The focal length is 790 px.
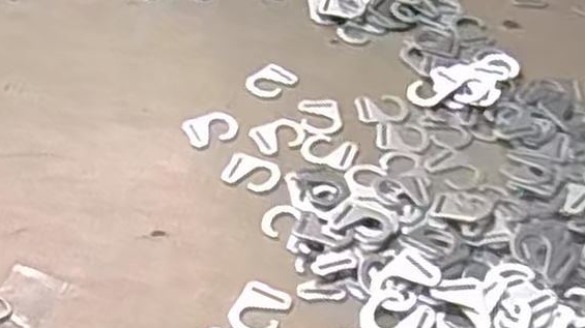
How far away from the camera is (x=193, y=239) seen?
0.602 metres

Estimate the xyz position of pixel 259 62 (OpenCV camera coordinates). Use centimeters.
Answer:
(-3.2, -9.7, 76.3)

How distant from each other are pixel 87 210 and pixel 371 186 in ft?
0.749

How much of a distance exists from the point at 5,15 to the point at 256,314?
0.474 meters

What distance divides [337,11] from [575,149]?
27.2cm

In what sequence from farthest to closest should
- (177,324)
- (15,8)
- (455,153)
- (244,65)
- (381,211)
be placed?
(15,8), (244,65), (455,153), (381,211), (177,324)

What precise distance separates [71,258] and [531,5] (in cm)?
54.8

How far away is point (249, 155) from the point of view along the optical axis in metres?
0.674

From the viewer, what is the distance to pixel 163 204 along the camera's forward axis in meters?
0.629

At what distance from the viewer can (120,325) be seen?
1.778ft

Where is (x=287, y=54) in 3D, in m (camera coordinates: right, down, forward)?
(-0.006, -0.106, 0.779)

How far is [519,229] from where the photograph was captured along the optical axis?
606 millimetres

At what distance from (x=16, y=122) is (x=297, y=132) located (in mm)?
253

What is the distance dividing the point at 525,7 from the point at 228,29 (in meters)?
0.306

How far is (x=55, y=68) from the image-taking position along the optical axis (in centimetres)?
75.2

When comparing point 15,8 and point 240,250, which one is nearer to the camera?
point 240,250

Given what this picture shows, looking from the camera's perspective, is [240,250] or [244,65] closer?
[240,250]

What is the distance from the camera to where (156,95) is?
71.8 centimetres

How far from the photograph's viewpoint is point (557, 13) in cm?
85.1

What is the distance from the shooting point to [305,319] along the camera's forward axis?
55.6 cm

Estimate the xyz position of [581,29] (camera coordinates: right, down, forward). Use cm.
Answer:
(28.0, -13.1, 82.7)

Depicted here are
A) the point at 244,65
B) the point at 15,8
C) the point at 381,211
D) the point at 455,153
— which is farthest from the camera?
the point at 15,8

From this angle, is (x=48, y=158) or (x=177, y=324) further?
(x=48, y=158)
